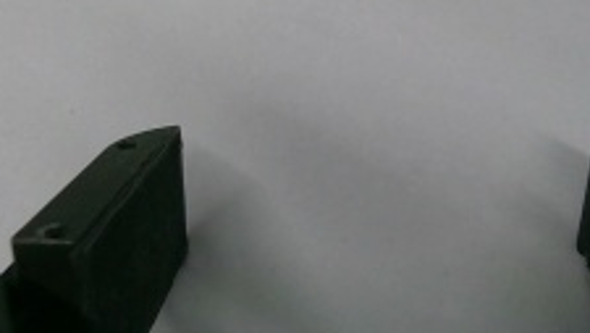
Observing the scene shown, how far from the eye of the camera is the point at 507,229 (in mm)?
104

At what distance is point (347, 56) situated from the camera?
0.398ft

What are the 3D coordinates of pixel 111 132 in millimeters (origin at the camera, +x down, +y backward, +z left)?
(-7, -116, 37)

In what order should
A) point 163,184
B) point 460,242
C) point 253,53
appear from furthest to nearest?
point 253,53, point 460,242, point 163,184

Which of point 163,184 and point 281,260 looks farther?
point 281,260

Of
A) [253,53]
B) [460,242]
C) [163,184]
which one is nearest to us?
[163,184]

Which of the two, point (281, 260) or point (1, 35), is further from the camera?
point (1, 35)

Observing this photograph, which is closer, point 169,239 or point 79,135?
point 169,239

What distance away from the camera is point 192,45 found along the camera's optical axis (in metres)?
0.12

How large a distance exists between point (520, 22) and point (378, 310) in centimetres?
7.2

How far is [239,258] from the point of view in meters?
0.10

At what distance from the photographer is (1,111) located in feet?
0.39

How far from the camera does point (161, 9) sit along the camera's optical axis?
130 millimetres

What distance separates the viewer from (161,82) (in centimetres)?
12.1

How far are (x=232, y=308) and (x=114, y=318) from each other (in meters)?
0.04

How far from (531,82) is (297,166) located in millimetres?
52

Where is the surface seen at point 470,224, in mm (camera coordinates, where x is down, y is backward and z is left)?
(10, -104, -32)

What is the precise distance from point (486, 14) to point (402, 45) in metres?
0.02

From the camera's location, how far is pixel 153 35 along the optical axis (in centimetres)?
12.7

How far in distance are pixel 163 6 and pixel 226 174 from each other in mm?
46

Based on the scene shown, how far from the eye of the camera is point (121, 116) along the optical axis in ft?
0.39

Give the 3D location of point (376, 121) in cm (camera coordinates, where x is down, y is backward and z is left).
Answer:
(-0.9, -11.4, -1.7)

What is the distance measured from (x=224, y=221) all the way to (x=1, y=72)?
61 mm
